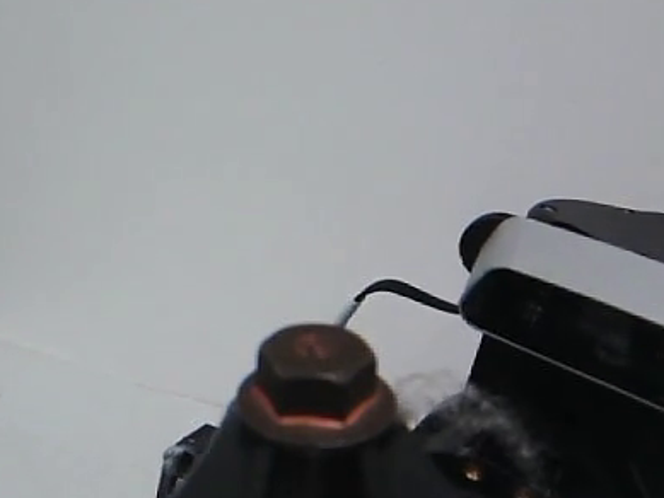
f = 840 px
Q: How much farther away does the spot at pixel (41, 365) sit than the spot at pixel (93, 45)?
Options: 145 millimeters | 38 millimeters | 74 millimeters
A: 145 millimeters
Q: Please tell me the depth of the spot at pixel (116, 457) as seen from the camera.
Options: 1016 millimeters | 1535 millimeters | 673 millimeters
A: 673 millimeters
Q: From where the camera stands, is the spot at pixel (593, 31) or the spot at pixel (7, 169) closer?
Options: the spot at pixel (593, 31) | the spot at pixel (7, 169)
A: the spot at pixel (593, 31)
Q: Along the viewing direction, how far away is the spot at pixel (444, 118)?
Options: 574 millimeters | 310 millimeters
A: 574 millimeters
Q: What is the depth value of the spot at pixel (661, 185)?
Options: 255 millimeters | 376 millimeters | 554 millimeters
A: 554 millimeters
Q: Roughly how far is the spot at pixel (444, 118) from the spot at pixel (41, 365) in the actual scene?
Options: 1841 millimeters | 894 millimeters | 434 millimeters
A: 434 millimeters
